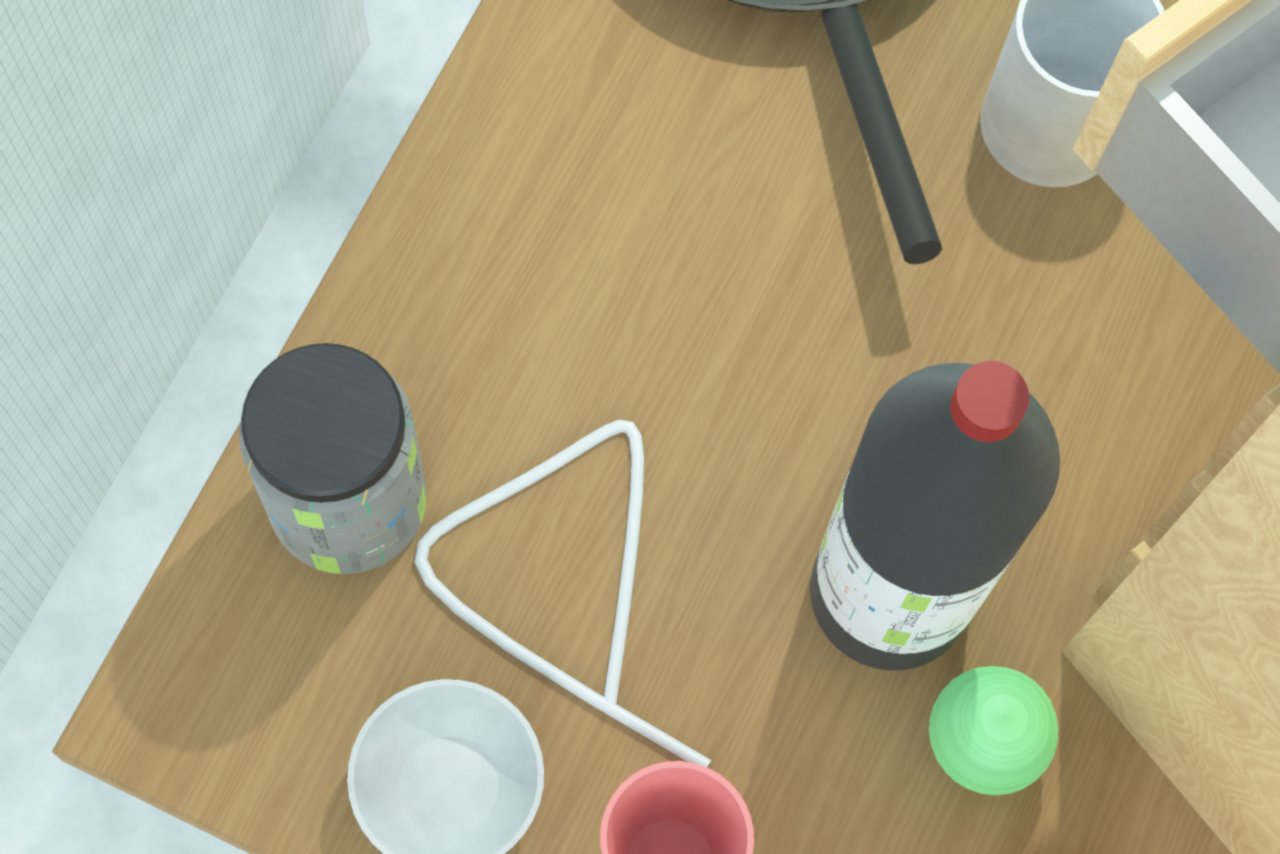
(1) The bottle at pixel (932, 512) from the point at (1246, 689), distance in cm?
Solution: 18.1
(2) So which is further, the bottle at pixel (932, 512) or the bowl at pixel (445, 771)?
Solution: bowl
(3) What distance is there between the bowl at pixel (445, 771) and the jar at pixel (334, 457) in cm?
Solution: 19.1
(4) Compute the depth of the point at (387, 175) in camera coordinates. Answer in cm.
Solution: 129.1
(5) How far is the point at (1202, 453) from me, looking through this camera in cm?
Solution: 125.0
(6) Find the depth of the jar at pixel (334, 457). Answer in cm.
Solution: 109.1
